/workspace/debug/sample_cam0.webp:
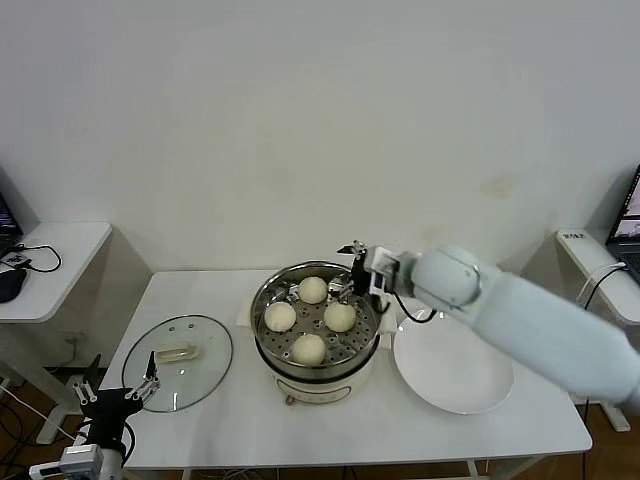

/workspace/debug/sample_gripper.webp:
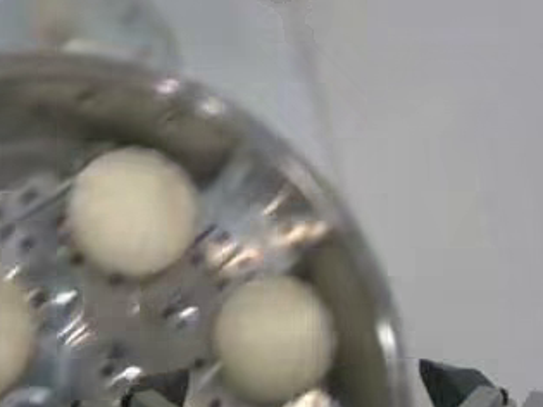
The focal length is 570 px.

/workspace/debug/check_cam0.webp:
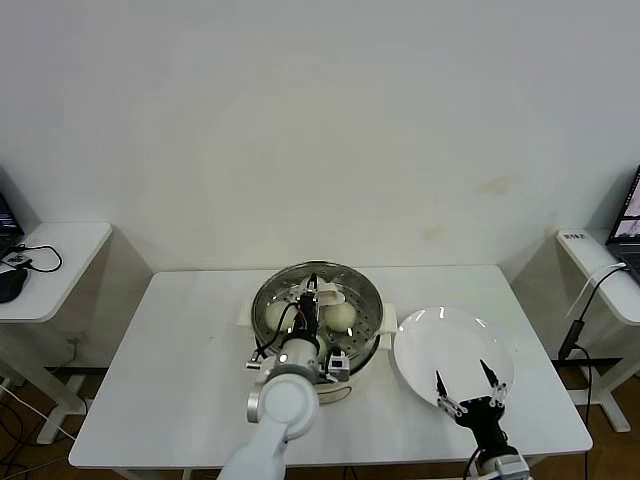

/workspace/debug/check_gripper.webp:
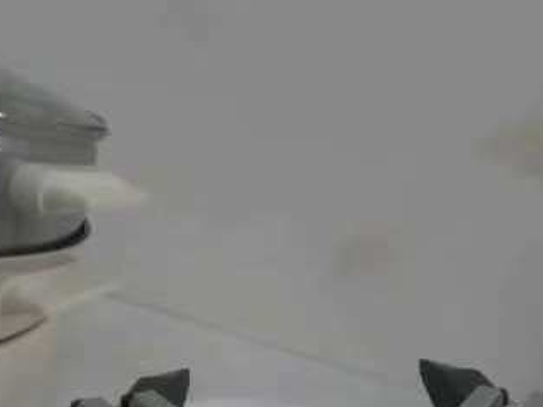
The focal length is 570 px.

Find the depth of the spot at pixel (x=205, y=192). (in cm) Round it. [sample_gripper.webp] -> 38 cm, roughly.
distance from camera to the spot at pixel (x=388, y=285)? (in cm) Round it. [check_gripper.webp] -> 67 cm from the camera.
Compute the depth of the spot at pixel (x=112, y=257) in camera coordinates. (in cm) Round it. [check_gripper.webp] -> Its depth is about 70 cm.
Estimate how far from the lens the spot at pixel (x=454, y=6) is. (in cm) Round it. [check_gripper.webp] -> The depth is 65 cm.
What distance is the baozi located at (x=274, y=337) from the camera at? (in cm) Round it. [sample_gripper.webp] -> The baozi located at (x=274, y=337) sits about 32 cm away.
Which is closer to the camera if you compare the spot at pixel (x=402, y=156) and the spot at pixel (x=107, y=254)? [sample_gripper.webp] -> The spot at pixel (x=107, y=254).
